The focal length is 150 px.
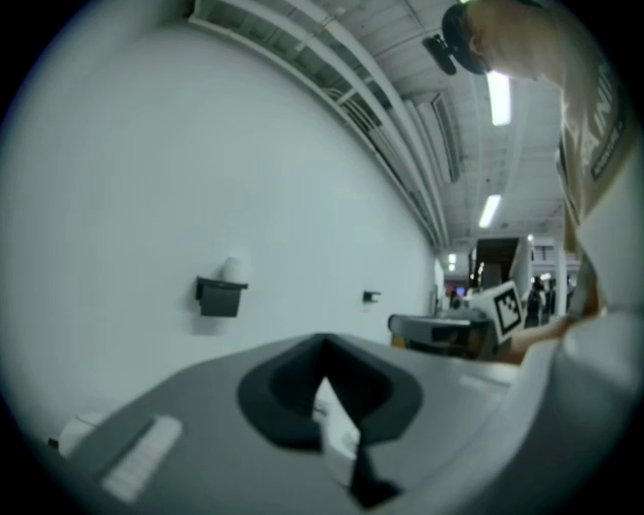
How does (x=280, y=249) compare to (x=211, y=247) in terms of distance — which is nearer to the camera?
(x=211, y=247)

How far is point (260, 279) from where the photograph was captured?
64.4 cm

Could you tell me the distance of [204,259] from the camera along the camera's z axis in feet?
1.604

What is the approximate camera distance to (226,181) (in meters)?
0.537

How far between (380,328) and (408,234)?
154.7cm

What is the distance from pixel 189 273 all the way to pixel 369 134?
1.765 metres

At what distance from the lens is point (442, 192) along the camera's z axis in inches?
80.97

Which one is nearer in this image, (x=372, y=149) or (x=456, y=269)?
(x=372, y=149)

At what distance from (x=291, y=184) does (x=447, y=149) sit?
5.749 feet

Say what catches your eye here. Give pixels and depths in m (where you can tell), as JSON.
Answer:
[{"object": "white wall", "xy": [150, 180]}, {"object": "roll", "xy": [231, 267], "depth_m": 0.498}]

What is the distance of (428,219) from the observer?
2.705 metres

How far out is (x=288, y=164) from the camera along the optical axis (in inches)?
29.53

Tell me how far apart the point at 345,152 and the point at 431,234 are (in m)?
3.142

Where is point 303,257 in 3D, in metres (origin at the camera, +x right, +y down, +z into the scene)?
(-0.100, 0.000, 0.812)

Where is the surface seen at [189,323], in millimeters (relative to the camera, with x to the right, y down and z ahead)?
(-486, 242, 434)

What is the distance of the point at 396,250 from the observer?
1.794 m

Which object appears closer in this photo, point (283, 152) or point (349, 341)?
point (349, 341)

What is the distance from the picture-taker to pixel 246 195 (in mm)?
602
